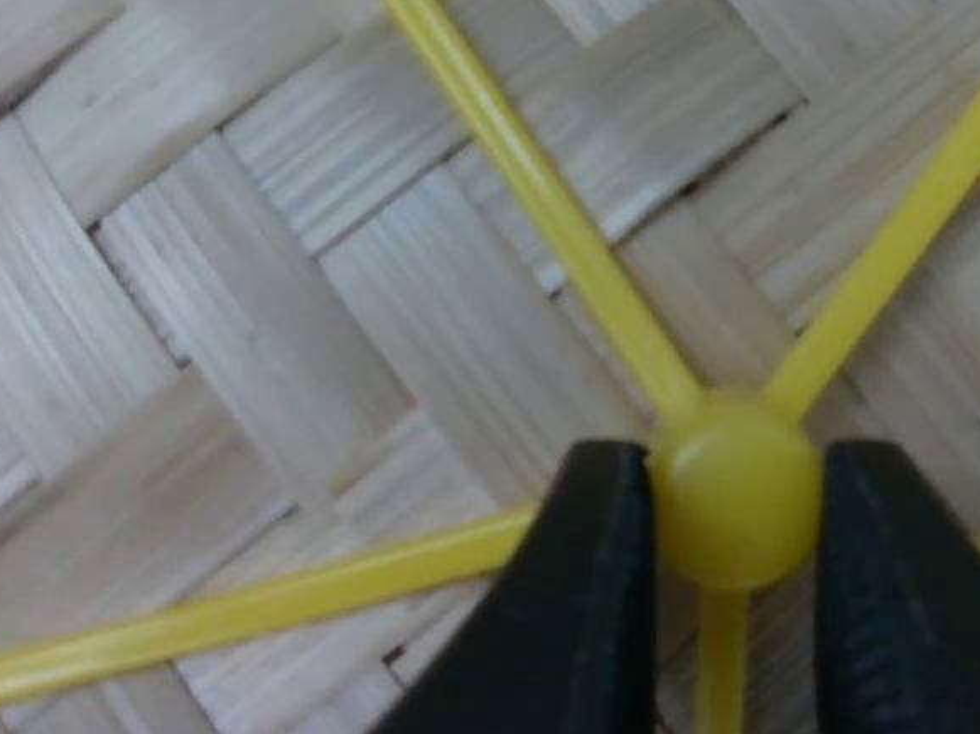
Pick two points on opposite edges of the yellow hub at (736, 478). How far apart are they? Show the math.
Actual size: about 1.6 cm
Edge pixels: (727, 390), (749, 591)
Size in pixels = sqrt((749 - 727)^2 + (591 - 390)^2) = 202 px
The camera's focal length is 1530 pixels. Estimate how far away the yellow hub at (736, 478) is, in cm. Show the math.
Depth = focal length * actual size / size in pixels = 1530 * 1.6 / 202 = 12.1 cm
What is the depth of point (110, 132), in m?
0.131
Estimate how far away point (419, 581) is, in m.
0.127
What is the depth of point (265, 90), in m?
0.133
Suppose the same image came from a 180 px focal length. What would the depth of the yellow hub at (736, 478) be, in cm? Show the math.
Depth = focal length * actual size / size in pixels = 180 * 1.6 / 202 = 1.4 cm
